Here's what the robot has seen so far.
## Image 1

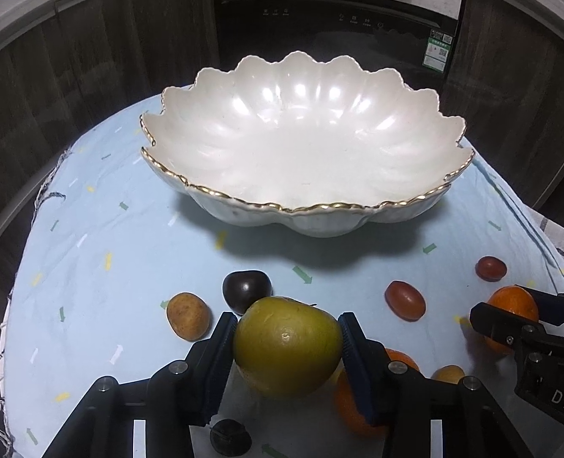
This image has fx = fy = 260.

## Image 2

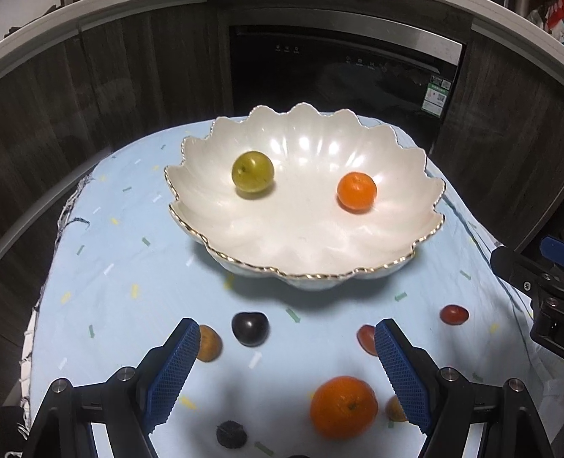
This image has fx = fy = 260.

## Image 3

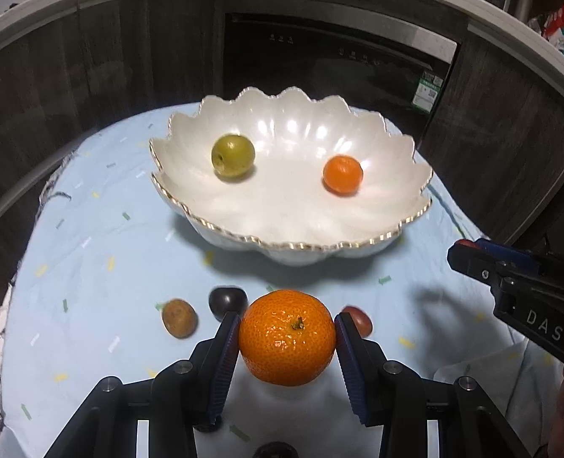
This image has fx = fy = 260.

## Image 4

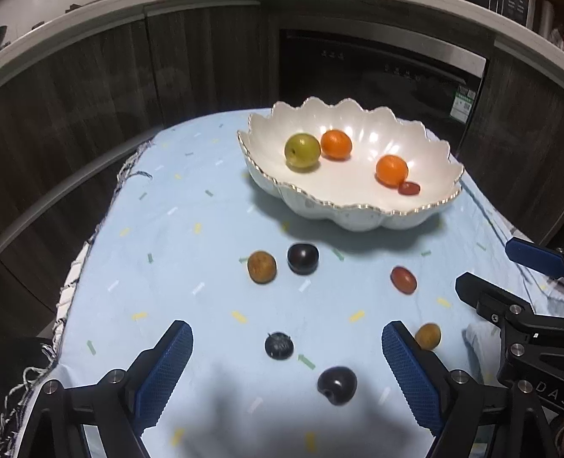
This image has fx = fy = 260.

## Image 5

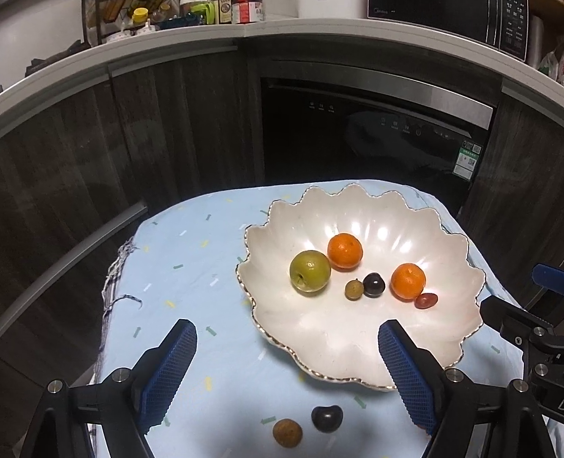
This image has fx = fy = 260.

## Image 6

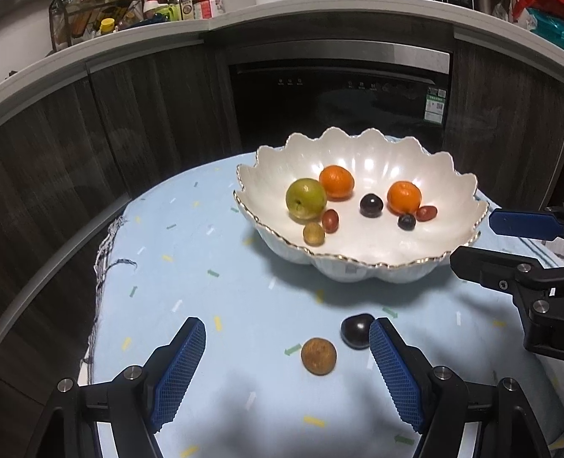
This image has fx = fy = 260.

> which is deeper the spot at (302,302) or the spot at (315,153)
spot at (315,153)
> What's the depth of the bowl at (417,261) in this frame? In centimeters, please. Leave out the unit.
16.0
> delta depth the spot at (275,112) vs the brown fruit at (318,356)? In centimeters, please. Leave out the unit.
52.0
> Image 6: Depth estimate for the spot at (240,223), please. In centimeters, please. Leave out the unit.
32.4
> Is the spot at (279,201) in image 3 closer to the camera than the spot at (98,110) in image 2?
yep
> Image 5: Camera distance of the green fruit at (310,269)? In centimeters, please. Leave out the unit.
27.8
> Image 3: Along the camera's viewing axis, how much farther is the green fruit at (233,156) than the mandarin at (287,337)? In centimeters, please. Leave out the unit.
16.1
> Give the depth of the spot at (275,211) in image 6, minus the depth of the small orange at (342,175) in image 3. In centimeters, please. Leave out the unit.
4.1
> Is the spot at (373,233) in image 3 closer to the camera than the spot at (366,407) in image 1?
nope
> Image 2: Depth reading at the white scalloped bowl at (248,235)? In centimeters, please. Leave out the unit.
25.7
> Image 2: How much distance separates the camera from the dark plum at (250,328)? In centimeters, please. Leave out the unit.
18.0
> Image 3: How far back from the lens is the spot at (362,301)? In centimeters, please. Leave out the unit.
20.4
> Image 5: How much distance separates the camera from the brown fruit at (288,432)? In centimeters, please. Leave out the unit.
16.7
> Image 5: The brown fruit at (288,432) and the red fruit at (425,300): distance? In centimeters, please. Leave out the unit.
21.2
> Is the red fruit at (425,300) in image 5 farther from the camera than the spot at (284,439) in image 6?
yep
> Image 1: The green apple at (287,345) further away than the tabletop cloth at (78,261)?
nope
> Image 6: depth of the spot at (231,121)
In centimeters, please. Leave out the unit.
76.8
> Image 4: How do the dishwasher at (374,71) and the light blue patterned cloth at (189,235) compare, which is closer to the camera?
light blue patterned cloth
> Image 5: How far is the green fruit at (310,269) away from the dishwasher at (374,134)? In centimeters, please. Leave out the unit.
41.8
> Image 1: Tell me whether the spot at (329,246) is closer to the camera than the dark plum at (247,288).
nope
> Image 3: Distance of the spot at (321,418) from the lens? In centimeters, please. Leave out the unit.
13.9
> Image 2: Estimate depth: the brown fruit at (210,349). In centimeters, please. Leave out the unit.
17.0
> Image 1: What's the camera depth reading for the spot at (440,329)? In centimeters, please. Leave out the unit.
13.6
